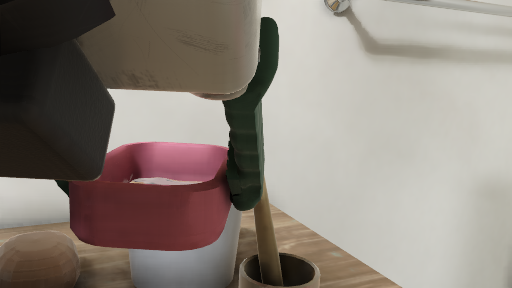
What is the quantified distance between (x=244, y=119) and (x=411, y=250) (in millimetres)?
808

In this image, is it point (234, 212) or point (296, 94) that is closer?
point (234, 212)

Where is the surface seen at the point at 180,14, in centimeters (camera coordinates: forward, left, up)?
(7.9, 1.3, 2.3)

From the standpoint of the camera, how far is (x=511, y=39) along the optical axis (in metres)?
0.881

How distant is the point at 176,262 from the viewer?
391 millimetres

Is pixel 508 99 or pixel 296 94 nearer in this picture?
pixel 296 94

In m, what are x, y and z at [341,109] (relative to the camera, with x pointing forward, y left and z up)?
(0.732, -0.139, 0.056)

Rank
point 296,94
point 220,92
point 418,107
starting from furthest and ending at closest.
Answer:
point 418,107 > point 296,94 > point 220,92

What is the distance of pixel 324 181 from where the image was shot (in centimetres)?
74.4

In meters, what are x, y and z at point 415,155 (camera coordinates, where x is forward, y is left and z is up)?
(0.824, -0.291, -0.021)

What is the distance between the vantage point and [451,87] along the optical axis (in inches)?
32.80

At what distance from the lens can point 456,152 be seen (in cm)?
87.1

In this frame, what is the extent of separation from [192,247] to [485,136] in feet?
2.817

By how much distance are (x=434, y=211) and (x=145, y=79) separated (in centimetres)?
87.0

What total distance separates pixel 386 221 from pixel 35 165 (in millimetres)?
794

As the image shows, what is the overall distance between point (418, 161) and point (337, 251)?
38.3 centimetres

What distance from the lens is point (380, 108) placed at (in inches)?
30.23

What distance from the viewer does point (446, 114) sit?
84.0 centimetres

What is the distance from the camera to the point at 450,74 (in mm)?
826

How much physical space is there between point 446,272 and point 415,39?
48.0 centimetres

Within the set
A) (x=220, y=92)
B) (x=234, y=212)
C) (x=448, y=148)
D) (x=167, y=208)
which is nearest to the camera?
(x=220, y=92)

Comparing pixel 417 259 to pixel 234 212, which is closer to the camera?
pixel 234 212

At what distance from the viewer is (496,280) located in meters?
1.003
